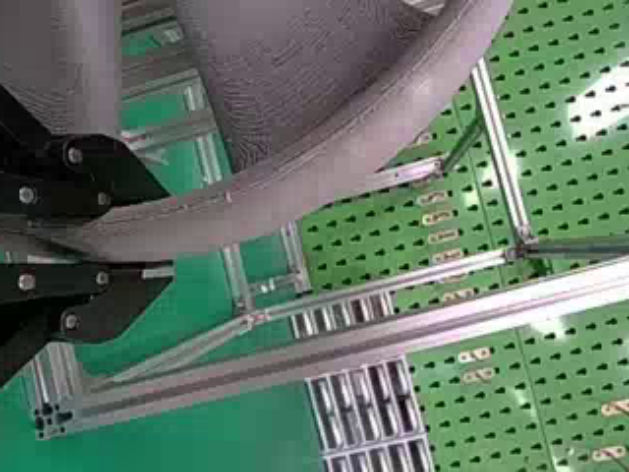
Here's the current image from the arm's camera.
Query: What depth would a depth sensor at the camera report for pixel (x=458, y=172), in centimeters? Tell me briefly.
Result: Pixel (x=458, y=172) sits 104.3 centimeters from the camera.
Query: Tell me the depth offset from pixel (x=537, y=303) to pixel (x=348, y=236). I need it in centimeters. Use a full sentence.
Result: The distance from the camera to pixel (x=348, y=236) minus the distance to pixel (x=537, y=303) comes out to 85.1 centimeters.
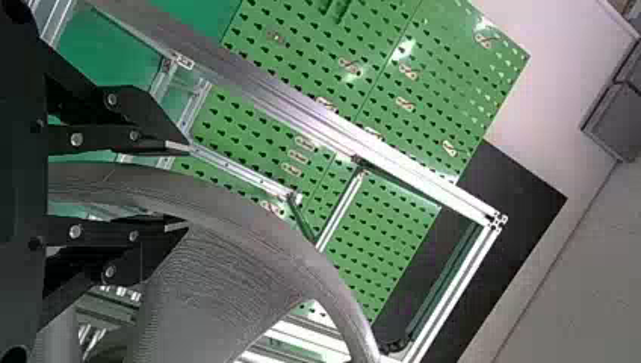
Query: What depth would a depth sensor at the camera report for pixel (x=414, y=29), in centimeters? Tell me briefly.
Result: Pixel (x=414, y=29) sits 113.2 centimeters from the camera.
Query: Tell me the depth offset from pixel (x=262, y=50) to pixel (x=563, y=183). I need it in centimeters. Use a full sentence.
Result: The distance from the camera to pixel (x=563, y=183) minus the distance to pixel (x=262, y=50) comes out to 52.8 centimeters.
